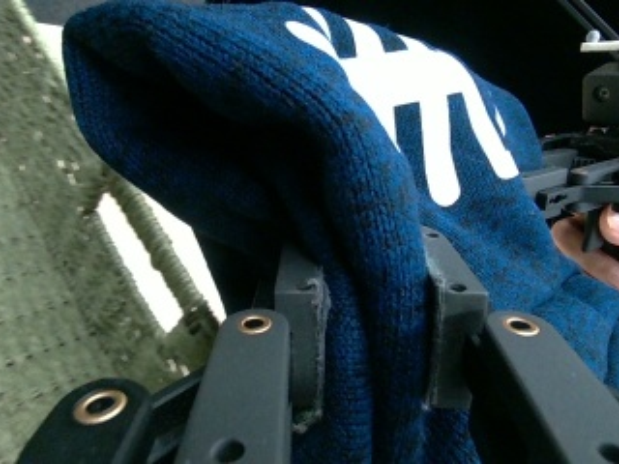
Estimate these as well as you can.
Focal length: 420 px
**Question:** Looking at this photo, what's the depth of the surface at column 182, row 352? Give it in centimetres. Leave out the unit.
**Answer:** 20.5

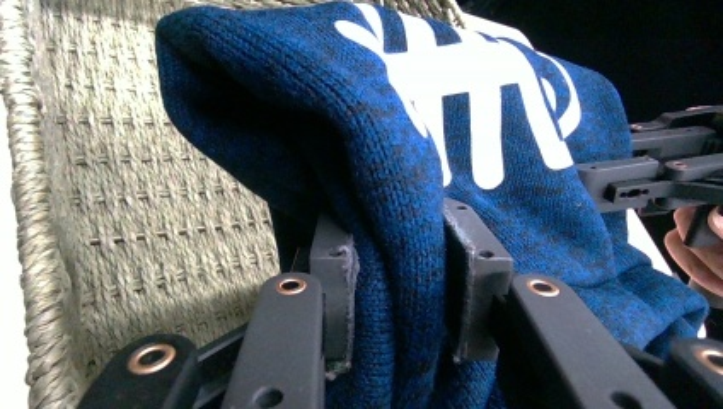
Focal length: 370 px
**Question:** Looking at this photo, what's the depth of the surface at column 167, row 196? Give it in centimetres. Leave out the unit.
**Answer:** 22.3

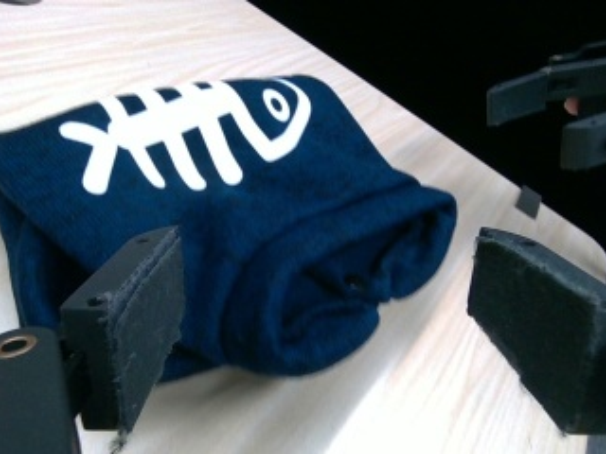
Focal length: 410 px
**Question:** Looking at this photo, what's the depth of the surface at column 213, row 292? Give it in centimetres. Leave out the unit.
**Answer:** 14.7

